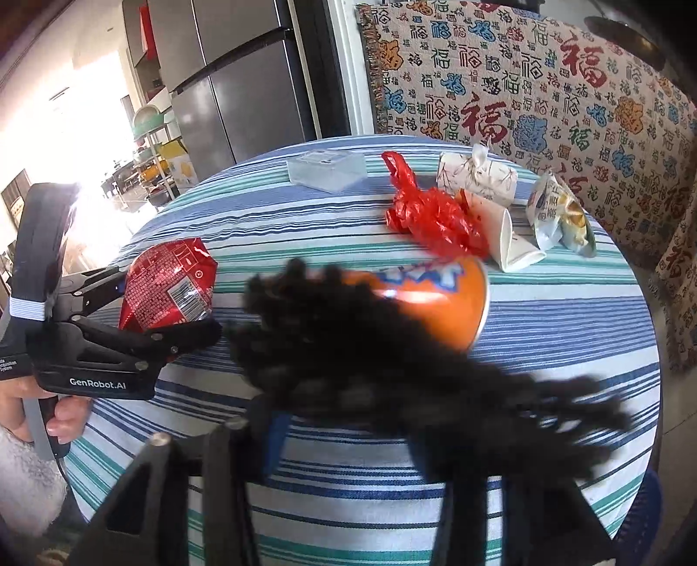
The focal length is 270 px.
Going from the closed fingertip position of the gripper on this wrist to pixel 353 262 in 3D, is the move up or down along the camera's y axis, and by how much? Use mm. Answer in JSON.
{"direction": "up", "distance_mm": 63}

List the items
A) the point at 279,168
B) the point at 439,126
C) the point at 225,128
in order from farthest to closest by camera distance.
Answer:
1. the point at 225,128
2. the point at 439,126
3. the point at 279,168

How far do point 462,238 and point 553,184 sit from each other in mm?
115

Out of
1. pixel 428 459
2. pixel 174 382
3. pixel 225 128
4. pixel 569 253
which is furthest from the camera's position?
pixel 225 128

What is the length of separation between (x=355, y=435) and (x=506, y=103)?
0.67 metres

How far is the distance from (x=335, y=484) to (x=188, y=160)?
1.60 meters

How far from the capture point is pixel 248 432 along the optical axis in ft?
0.24

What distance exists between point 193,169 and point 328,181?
4.037 ft

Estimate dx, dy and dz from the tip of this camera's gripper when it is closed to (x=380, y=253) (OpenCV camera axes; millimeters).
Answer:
(26, -70, 67)

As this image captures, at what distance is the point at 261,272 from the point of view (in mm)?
200

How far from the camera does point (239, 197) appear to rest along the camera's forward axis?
1.016ft

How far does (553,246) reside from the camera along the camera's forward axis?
181 mm

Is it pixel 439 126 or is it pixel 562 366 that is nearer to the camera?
pixel 562 366

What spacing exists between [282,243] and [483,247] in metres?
0.16

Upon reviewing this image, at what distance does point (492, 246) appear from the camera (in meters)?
0.16

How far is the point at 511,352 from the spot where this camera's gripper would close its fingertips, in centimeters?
9.4

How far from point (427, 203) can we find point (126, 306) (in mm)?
200

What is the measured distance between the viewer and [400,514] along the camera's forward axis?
86mm

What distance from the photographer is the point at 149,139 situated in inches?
48.46

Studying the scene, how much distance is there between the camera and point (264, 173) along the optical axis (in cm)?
35.9

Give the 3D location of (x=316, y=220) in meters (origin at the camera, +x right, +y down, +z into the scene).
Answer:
(-0.026, -0.073, 0.240)

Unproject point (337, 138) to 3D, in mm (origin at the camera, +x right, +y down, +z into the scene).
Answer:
(-14, -307, 445)

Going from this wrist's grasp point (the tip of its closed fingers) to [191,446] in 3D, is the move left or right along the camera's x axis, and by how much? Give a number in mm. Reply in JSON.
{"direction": "left", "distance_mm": 50}

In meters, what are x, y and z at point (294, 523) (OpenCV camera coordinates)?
(-0.022, 0.100, 0.087)

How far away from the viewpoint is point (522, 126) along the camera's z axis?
1.358 ft

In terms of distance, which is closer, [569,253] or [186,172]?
[569,253]
